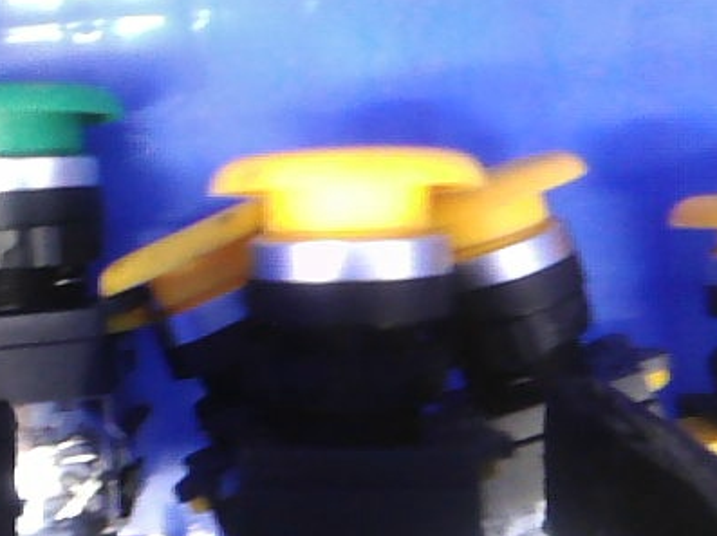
the yellow button at (344, 197) horizontal offset from tool tip - 10 mm right
wrist-cam vertical offset from the gripper axis to the yellow button at (344, 197) - 36 mm up
end effector approach distance the yellow button at (344, 197) - 13 mm
